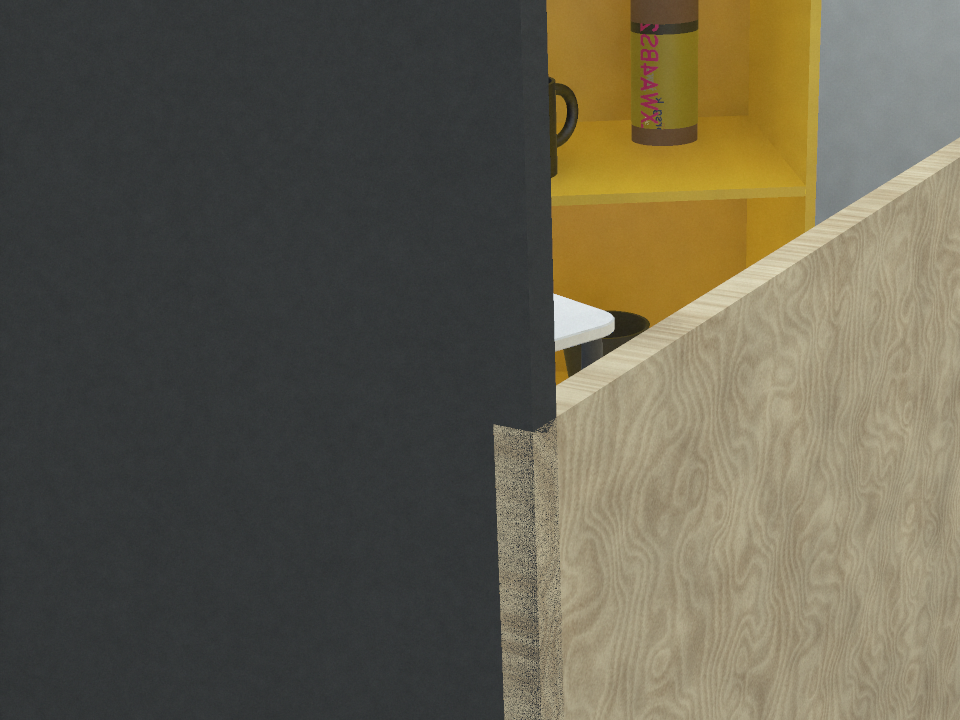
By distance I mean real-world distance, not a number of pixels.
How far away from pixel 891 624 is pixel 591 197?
39.8 cm

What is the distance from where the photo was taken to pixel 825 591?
3.518 ft

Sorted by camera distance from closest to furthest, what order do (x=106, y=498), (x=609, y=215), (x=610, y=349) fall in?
1. (x=106, y=498)
2. (x=610, y=349)
3. (x=609, y=215)

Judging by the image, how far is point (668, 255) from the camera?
164.1 cm

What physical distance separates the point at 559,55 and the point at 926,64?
100.17 inches

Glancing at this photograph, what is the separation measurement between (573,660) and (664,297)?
2.957 ft

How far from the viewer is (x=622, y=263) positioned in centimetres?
164.3

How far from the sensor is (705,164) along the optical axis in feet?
4.628

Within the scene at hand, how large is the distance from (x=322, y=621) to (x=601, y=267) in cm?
86.7

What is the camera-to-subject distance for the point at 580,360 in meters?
1.539

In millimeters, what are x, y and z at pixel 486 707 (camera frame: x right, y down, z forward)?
(3, 162, 785)

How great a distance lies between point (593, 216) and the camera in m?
1.627

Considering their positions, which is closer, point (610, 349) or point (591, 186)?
point (591, 186)

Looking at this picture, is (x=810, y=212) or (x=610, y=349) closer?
(x=810, y=212)

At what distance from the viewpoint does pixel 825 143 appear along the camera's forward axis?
4017 millimetres

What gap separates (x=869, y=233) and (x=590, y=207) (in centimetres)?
60.3

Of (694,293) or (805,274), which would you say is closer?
(805,274)

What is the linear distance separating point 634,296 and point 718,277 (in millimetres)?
84

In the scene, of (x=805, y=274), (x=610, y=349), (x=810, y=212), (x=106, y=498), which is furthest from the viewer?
(x=610, y=349)

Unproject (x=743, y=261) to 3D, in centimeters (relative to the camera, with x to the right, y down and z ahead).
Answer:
(25.6, -9.6, 164.3)

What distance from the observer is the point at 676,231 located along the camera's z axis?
1.633 m

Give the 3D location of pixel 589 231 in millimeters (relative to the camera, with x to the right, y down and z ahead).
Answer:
(106, -124, 1632)

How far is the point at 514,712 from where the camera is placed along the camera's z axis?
0.776 m
